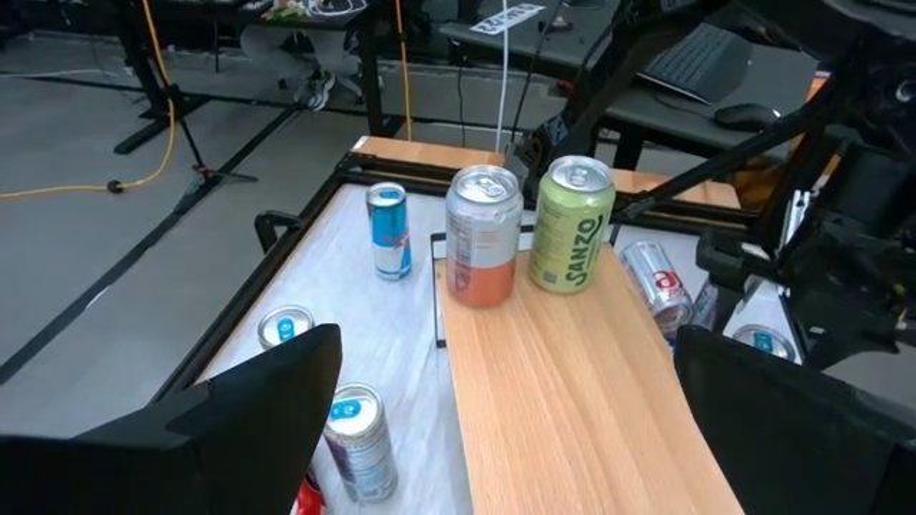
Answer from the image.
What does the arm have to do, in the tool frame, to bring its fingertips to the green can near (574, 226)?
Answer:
85 mm to the right, 51 mm down and 285 mm forward
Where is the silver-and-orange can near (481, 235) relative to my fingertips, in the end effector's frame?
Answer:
5 mm to the right, 53 mm down and 266 mm forward
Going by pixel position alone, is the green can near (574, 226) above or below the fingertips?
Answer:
above
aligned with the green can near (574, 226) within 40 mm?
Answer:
no
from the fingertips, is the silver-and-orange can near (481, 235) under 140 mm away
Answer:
no
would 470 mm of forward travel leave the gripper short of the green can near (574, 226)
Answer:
no
